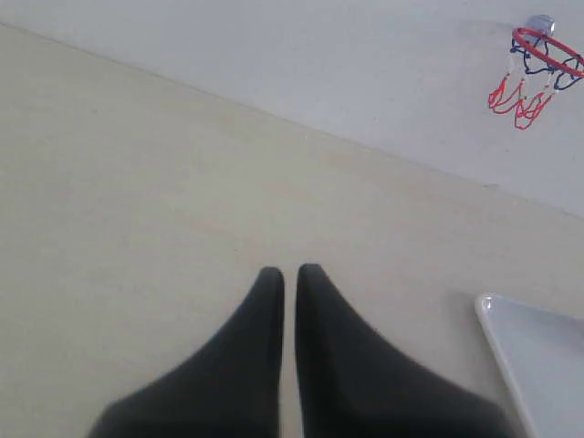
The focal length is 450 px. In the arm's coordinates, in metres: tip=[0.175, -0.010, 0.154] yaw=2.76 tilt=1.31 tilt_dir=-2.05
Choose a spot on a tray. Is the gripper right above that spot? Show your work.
Tray: at (534, 365)
Going straight down, the gripper lands: below the picture
Offset right in the picture ≈ 0.294 m
Offset up in the picture ≈ 0.163 m
Picture right, in the arm's axes = (cos(yaw), sin(yaw)) = (cos(2.76), sin(2.76)) = (-0.928, 0.372)
Picture up, in the arm's axes = (-sin(yaw), cos(yaw)) = (-0.372, -0.928)
Move = offset right × picture right + offset up × picture up = 0.294 × (-0.928, 0.372) + 0.163 × (-0.372, -0.928) = (-0.333, -0.042) m
Goal = tip + move = (0.175, -0.010) + (-0.333, -0.042) = (-0.158, -0.052) m
Distance to move = √((-0.333)² + (-0.042)²) = 0.336 m
Lined up (within 0.02 m)? 0.336 ≥ 0.02, so no
